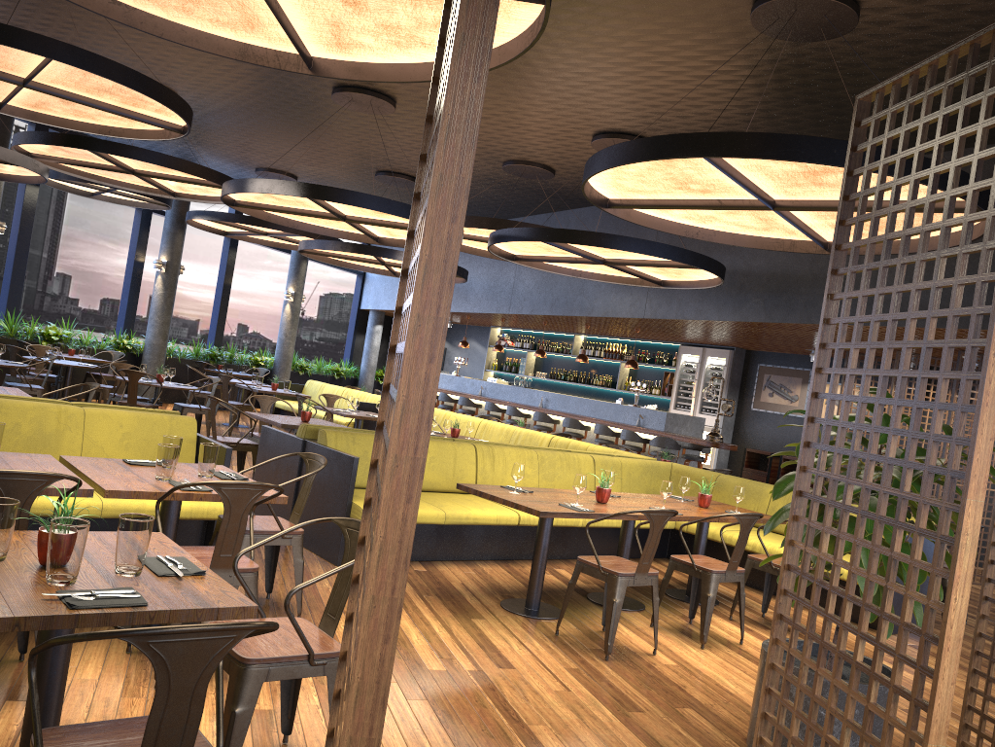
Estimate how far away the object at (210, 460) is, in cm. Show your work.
Opposite edges: (210, 442), (206, 478)
Real span ~ 18.8 cm
Apparent span = sqrt((210 - 206)**2 + (478 - 442)**2) = 36 px
Focal length ~ 860 px
Distance from the camera = focal length * real span / apparent span = 860 * 18.8 / 36 = 449.1 cm
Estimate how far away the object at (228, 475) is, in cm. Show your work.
Opposite edges: (213, 473), (248, 480)
Real span ~ 19.3 cm
Apparent span = sqrt((248 - 213)**2 + (480 - 473)**2) = 36 px
Distance from the camera = focal length * real span / apparent span = 860 * 19.3 / 36 = 461.1 cm
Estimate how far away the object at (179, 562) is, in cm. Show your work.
Opposite edges: (145, 565), (204, 569)
Real span ~ 19.0 cm
Apparent span = sqrt((204 - 145)**2 + (569 - 565)**2) = 59 px
Distance from the camera = focal length * real span / apparent span = 860 * 19.0 / 59 = 276.9 cm
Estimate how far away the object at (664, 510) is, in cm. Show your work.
Opposite edges: (648, 509), (683, 515)
Real span ~ 25.8 cm
Apparent span = sqrt((683 - 648)**2 + (515 - 509)**2) = 36 px
Distance from the camera = focal length * real span / apparent span = 860 * 25.8 / 36 = 616.3 cm
